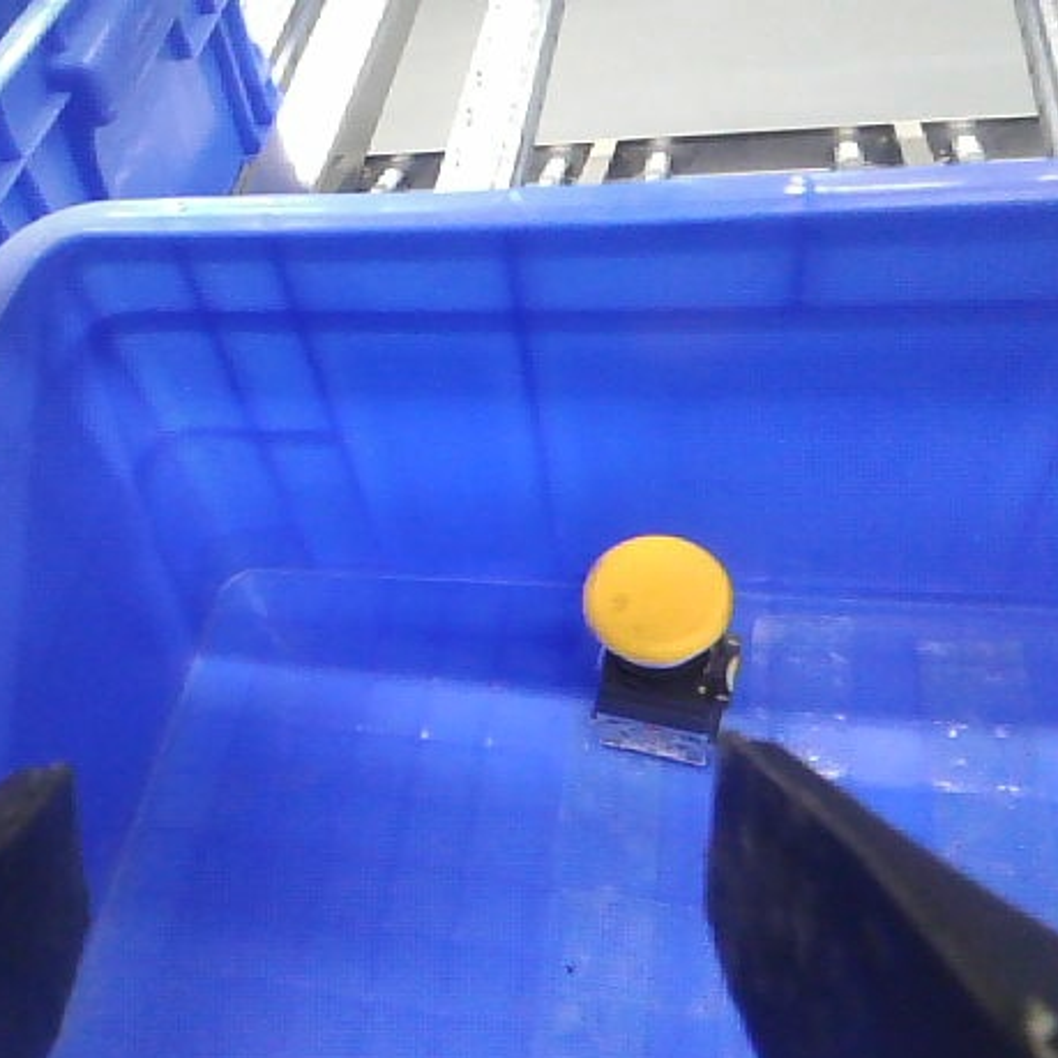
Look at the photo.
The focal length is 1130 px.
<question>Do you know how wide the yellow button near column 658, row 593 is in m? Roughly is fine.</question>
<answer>The yellow button near column 658, row 593 is roughly 0.04m across.</answer>
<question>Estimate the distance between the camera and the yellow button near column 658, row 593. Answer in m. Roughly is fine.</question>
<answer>By my estimate, the yellow button near column 658, row 593 is 0.29m from the camera.</answer>
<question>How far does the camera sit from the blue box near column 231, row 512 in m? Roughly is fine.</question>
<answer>The depth of the blue box near column 231, row 512 is 0.39m.</answer>
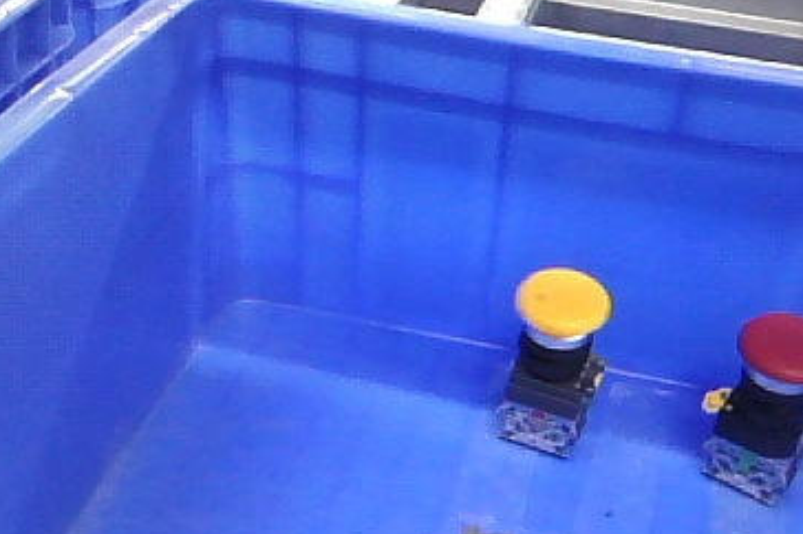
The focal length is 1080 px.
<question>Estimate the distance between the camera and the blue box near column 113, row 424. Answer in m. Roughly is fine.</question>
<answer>By my estimate, the blue box near column 113, row 424 is 0.43m from the camera.</answer>
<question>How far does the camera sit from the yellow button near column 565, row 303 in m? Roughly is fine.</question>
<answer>The depth of the yellow button near column 565, row 303 is 0.42m.</answer>
